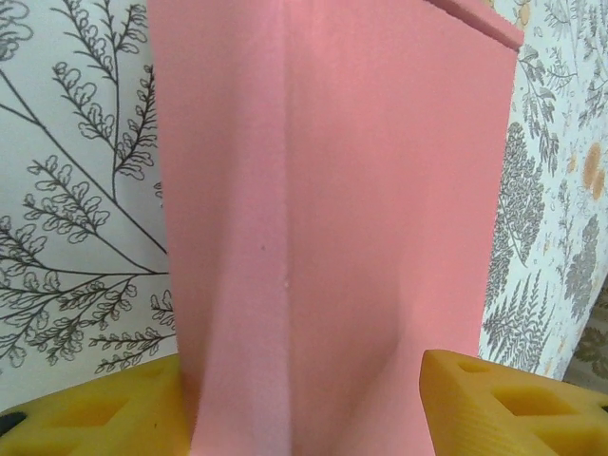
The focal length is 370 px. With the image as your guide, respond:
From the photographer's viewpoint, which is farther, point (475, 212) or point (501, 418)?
point (475, 212)

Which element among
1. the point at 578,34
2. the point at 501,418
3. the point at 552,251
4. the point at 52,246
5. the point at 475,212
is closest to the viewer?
the point at 501,418

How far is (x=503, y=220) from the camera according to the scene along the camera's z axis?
22.7 centimetres

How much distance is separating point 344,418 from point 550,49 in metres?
0.24

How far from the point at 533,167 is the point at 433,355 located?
8.10 inches

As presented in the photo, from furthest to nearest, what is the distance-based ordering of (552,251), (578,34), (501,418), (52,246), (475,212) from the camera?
(552,251)
(578,34)
(475,212)
(52,246)
(501,418)

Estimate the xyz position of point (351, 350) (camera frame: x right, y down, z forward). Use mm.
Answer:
(9, 26, 79)

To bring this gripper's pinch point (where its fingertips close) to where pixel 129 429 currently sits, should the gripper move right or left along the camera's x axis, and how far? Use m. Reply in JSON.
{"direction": "left", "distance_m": 0.030}

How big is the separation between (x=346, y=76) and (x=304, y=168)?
1.9cm

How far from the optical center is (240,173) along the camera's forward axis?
6.1 centimetres

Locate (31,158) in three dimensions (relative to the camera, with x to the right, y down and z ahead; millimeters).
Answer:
(-56, -14, 75)

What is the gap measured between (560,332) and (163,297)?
0.41 metres

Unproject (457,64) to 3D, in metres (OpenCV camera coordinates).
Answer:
(0.040, -0.043, 0.098)

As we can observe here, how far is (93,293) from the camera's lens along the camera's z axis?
8.8 cm

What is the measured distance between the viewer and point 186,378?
0.08 metres

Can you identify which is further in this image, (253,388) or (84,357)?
(84,357)

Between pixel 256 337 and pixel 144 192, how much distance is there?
49mm

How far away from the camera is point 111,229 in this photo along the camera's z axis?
0.09m

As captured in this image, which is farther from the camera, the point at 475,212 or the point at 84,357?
the point at 475,212

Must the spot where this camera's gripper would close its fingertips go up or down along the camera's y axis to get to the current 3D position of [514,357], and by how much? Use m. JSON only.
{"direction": "down", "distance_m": 0.069}

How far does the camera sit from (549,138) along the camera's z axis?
24.7 centimetres

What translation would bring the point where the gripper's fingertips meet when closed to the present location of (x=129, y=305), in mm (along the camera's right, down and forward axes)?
(-46, -16, 1)

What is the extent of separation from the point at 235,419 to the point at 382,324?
3.8cm

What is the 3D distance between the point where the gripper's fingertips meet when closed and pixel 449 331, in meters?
0.06

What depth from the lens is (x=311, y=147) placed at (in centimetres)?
6.1

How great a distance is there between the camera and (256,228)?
0.202ft

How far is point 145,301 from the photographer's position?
9.7 cm
